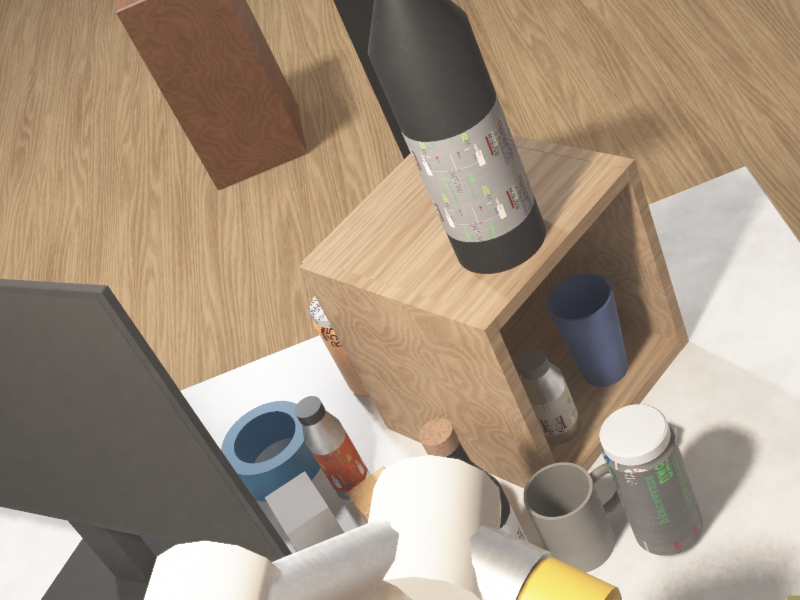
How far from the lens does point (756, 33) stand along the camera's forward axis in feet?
9.880

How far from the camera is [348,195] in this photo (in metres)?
3.132

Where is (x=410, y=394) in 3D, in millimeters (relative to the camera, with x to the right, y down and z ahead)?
(11, 99, 1308)

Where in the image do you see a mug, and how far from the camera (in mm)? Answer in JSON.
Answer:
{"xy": [579, 528], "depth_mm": 1146}

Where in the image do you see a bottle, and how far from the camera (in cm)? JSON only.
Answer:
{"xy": [549, 397], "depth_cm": 124.9}

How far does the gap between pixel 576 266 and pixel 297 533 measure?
1.358ft

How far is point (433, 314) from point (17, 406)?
0.387 m

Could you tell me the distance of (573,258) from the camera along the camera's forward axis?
1.361m

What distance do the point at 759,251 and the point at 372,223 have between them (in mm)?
455

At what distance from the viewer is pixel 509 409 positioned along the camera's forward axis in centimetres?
117.8

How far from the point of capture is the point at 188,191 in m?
3.427

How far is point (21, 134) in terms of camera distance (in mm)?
4070

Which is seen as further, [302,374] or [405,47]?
[302,374]

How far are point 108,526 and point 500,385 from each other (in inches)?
16.84

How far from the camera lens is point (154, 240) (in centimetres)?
330.5

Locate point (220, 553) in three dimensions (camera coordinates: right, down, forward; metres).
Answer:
(-0.102, 0.144, 0.714)

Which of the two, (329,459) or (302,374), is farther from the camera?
(302,374)

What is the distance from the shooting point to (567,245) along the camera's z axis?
1156mm
